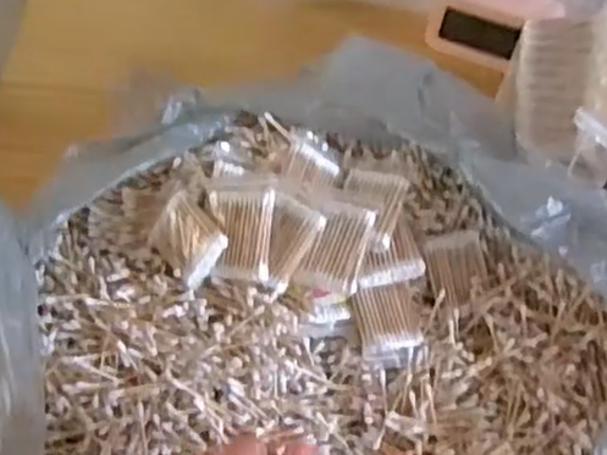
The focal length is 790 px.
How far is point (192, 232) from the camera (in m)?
0.657
